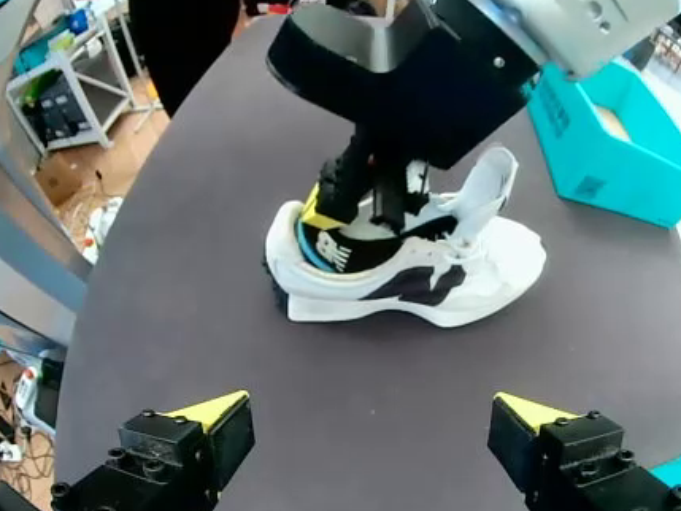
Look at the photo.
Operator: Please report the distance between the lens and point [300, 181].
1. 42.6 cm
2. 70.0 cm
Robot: 1.
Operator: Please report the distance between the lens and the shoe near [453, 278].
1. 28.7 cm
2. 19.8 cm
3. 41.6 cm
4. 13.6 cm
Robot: 1.
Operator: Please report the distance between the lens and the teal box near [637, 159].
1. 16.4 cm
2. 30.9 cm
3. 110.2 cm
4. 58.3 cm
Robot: 2.
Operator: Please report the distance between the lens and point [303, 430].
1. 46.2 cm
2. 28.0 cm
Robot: 2.
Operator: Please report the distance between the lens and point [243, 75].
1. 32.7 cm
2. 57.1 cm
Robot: 2.
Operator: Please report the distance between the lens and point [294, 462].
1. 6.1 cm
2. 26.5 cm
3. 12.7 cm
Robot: 2.
